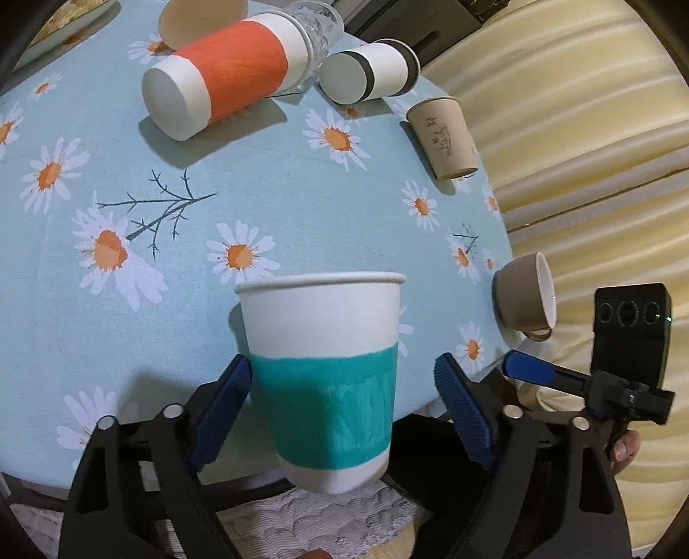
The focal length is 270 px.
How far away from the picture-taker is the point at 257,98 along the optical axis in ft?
0.420

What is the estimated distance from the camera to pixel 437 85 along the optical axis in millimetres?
860

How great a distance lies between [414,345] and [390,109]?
0.264 metres

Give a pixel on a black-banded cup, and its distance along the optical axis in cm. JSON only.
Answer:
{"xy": [370, 77], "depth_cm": 17.2}

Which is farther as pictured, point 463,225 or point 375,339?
point 463,225

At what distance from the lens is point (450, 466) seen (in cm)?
28.3

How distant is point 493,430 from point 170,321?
0.139 meters

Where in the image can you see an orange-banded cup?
[224, 72]

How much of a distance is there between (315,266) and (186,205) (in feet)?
0.280

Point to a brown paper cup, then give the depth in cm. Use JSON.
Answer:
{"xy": [443, 137], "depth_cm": 23.4}

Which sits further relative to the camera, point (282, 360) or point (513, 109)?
point (513, 109)

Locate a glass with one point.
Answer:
(318, 21)

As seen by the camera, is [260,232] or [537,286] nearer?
[260,232]

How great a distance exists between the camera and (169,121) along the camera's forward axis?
0.333 ft

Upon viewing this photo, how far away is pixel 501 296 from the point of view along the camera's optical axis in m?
0.286

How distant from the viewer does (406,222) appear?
224mm

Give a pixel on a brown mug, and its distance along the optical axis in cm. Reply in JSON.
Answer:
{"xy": [525, 296], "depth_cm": 25.4}

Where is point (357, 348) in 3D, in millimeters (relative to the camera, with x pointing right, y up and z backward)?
(4, -21, -88)

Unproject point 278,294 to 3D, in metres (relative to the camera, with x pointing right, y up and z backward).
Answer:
(-0.022, -0.002, -0.085)

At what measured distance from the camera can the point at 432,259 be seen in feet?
0.769

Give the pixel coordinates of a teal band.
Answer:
(323, 379)

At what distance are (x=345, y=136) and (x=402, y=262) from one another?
12.0 centimetres

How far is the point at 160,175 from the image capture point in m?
0.113
